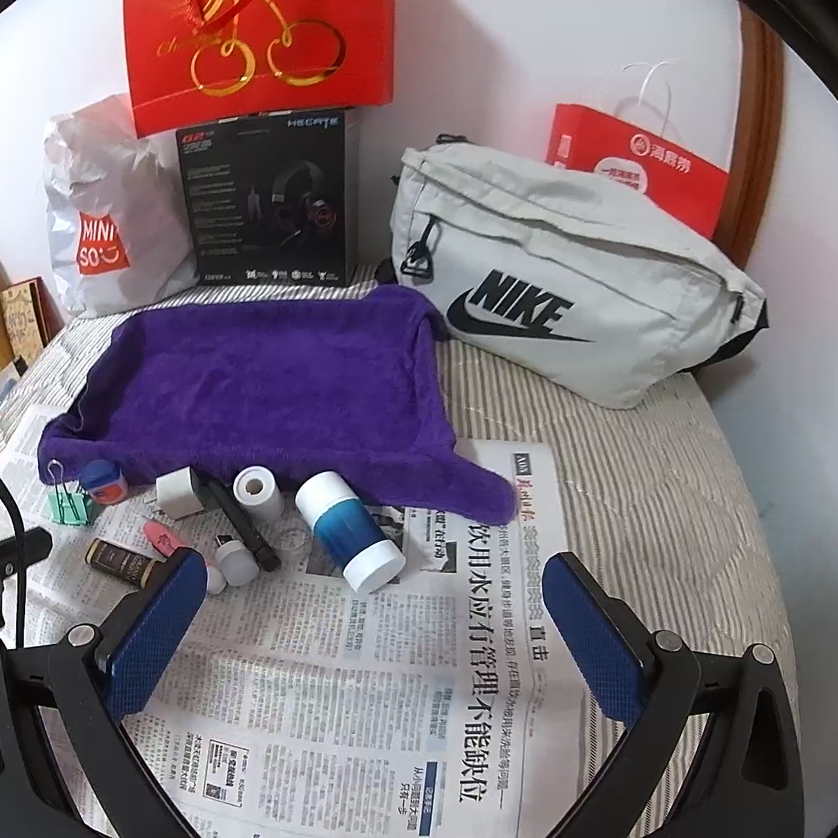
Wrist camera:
Prompt: For someone opposite the camera, to bring the brown tube closer to the blue-and-white bottle at column 350, row 532, should I say move it to your left or right?
a) left
b) right
Response: a)

Prompt: Does dragging the brown tube rightward take it away from the middle of the image?
a) no
b) yes
Response: a)

